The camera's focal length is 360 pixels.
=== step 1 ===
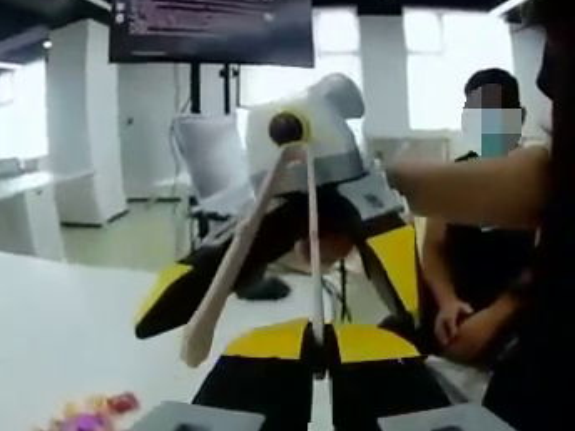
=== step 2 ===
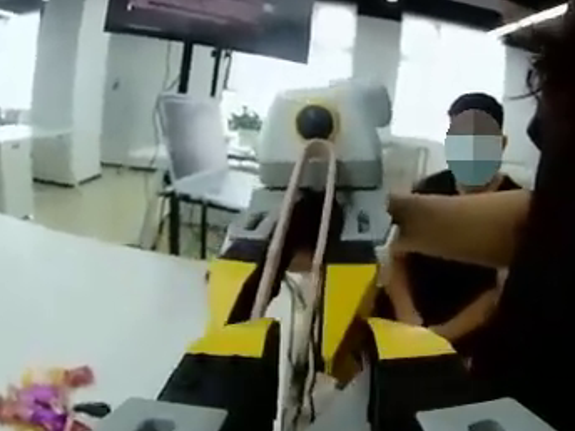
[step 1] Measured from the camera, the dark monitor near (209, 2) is seventy-seven centimetres away.
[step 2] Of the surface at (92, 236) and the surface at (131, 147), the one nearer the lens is the surface at (92, 236).
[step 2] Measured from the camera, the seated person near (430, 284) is one hundred four centimetres away.
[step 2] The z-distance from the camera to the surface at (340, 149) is twenty centimetres.
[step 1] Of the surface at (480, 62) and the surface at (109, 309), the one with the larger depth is the surface at (480, 62).
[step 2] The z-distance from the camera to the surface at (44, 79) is three hundred twenty-two centimetres.
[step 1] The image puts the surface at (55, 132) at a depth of three hundred fifty-three centimetres.
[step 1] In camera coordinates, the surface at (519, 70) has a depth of three hundred sixty-nine centimetres.
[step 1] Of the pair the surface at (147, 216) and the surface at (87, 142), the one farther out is the surface at (147, 216).
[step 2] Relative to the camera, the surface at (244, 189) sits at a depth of ninety-eight centimetres.
